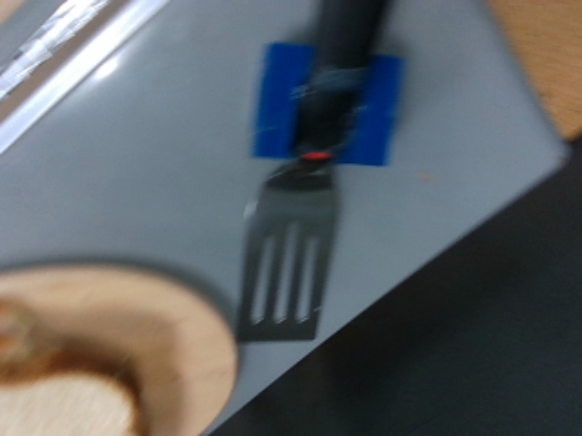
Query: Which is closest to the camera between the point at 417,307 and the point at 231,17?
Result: The point at 231,17
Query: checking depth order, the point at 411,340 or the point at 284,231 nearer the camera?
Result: The point at 284,231
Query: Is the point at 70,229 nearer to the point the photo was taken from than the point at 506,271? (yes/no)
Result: Yes
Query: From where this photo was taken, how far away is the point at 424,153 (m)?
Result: Approximately 0.262 meters
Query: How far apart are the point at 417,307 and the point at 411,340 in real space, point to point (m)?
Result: Approximately 0.035 meters
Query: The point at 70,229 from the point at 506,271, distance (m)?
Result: Approximately 0.353 meters
